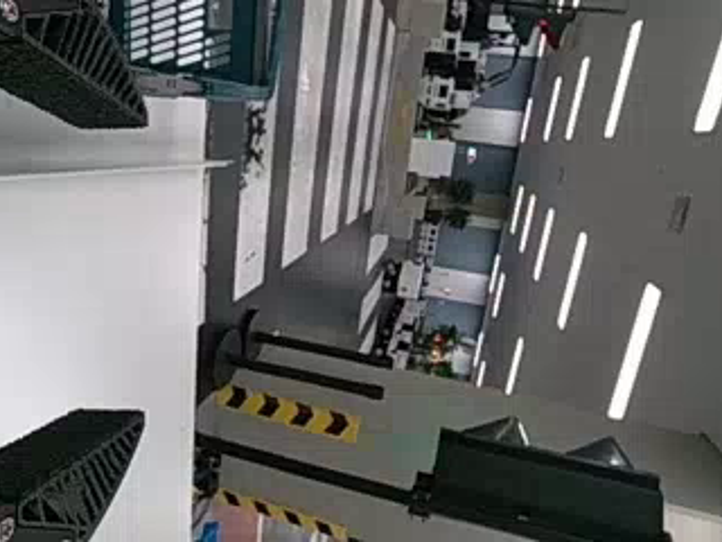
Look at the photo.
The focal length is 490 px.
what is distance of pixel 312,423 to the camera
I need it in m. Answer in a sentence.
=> The depth is 2.54m.
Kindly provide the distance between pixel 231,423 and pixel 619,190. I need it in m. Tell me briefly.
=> Around 4.55m, point to point.
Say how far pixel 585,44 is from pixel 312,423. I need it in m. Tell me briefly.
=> roughly 8.09m
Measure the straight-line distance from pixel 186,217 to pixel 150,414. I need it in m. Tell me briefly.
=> 0.26m or so.
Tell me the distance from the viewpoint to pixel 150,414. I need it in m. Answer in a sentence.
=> Pixel 150,414 sits about 0.61m away.
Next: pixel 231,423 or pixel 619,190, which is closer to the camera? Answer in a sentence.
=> Pixel 231,423 is nearer.
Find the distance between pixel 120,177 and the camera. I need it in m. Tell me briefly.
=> About 0.48m from the camera.
